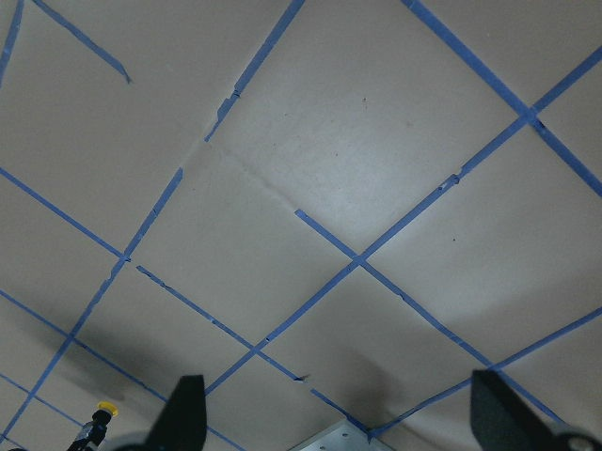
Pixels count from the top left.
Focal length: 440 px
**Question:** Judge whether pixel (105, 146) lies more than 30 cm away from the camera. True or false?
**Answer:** true

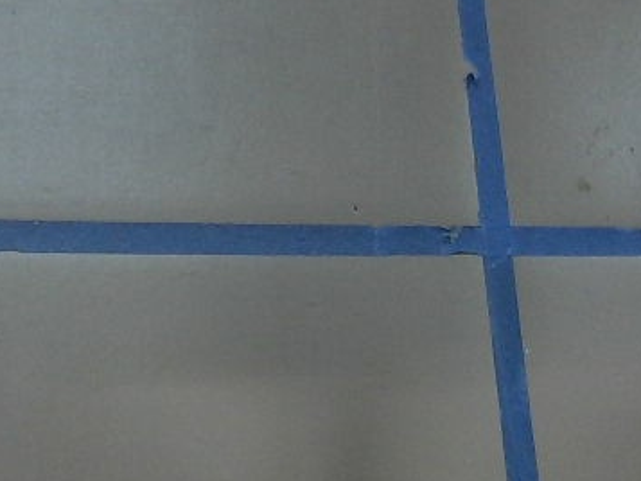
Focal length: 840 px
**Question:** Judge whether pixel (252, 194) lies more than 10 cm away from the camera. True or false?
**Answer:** true

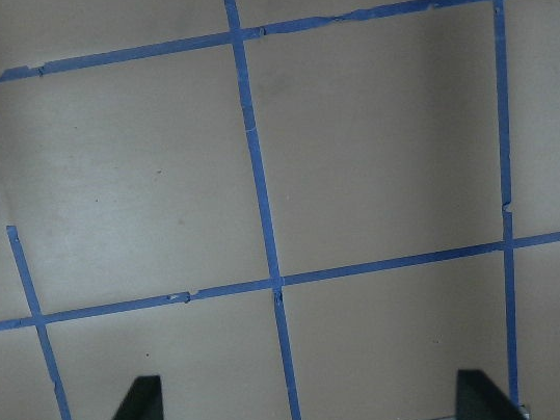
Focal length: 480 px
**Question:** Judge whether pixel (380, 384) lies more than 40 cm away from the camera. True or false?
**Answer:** true

